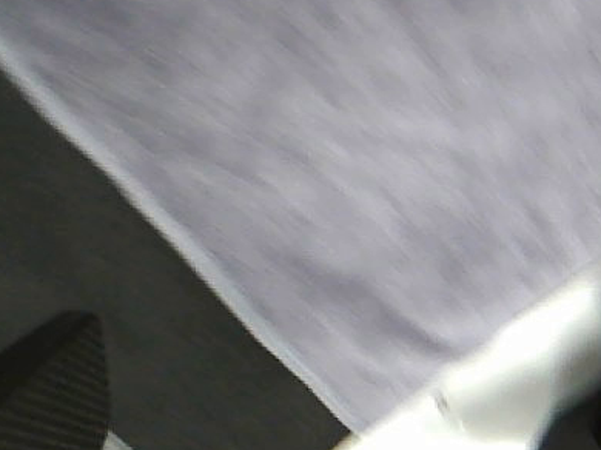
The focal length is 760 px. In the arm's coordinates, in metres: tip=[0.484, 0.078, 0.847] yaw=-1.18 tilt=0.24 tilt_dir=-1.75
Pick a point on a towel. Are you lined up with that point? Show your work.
Towel: at (390, 60)
Where the gripper would land: (289, 92)
Error right in the picture ≈ 0.029 m
Error up in the picture ≈ 0.008 m
Picture right, in the arm's axes = (cos(yaw), sin(yaw)) = (cos(-1.18), sin(-1.18)) = (0.381, -0.925)
Picture up, in the arm's axes = (-sin(yaw), cos(yaw)) = (0.925, 0.381)
Move = error right × picture right + error up × picture up = 0.029 × (0.381, -0.925) + 0.008 × (0.925, 0.381) = (0.018, -0.024) m
Goal = tip + move = (0.484, 0.078) + (0.018, -0.024) = (0.502, 0.054) m
Length of the move = √(0.018² + (-0.024)²) = 0.030 m
Lined up (within 0.02 m)? 0.030 ≥ 0.02, so no
